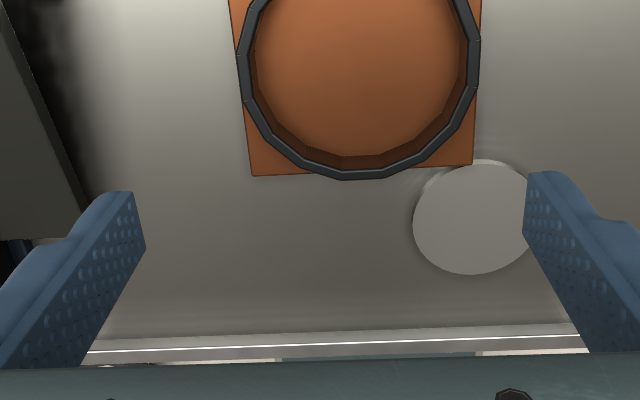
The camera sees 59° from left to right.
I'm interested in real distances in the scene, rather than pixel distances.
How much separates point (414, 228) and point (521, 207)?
0.247 ft

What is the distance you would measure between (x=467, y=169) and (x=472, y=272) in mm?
85

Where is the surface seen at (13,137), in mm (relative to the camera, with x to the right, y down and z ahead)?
(-186, -38, 344)

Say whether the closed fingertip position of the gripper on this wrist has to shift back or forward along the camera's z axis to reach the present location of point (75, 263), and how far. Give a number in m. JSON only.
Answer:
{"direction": "back", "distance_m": 0.035}

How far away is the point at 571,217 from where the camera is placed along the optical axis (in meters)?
0.132

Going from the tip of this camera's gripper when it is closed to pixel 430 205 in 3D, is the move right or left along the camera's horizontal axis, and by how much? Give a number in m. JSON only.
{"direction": "right", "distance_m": 0.075}

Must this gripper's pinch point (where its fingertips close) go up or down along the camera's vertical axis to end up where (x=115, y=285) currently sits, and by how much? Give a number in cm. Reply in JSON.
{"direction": "down", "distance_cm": 1.9}

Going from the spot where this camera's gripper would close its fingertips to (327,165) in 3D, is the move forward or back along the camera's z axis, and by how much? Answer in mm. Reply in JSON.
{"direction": "forward", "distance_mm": 191}

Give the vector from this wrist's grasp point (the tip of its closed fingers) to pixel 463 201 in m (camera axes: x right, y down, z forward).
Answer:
(0.098, -0.002, 0.231)

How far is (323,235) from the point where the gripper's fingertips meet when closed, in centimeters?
25.7

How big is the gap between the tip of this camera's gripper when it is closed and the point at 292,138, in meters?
0.204

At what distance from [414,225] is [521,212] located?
0.246ft

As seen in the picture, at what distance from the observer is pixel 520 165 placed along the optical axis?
15.34 inches

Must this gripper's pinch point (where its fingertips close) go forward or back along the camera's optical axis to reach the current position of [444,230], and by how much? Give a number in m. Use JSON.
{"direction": "forward", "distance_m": 0.241}

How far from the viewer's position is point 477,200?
1.292 ft

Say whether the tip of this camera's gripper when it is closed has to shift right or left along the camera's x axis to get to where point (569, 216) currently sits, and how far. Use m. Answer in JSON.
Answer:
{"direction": "right", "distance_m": 0.056}

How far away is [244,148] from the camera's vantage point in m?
0.390

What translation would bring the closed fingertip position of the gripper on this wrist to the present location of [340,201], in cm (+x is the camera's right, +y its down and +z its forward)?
(1.2, -0.2, 24.2)

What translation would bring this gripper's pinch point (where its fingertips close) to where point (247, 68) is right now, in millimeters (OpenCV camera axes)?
(-44, -80, 163)

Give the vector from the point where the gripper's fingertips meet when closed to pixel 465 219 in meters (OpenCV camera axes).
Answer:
(0.101, 0.010, 0.237)
